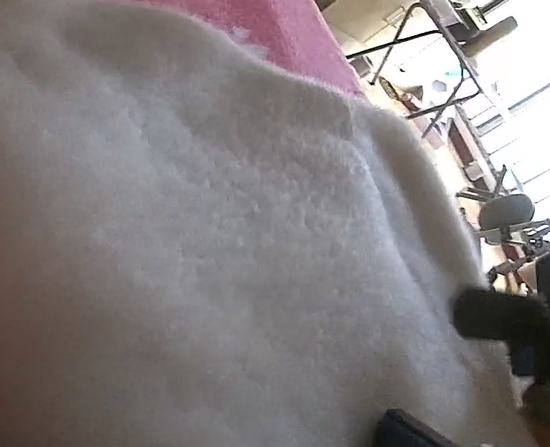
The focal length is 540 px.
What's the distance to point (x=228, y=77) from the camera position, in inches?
7.2 inches
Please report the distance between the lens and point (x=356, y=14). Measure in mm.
1995 millimetres
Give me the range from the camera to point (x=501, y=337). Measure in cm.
21.3 centimetres
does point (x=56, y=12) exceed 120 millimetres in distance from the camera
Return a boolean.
true
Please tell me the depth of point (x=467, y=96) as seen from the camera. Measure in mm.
1927 millimetres
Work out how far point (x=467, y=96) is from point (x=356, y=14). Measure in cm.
52.9 centimetres
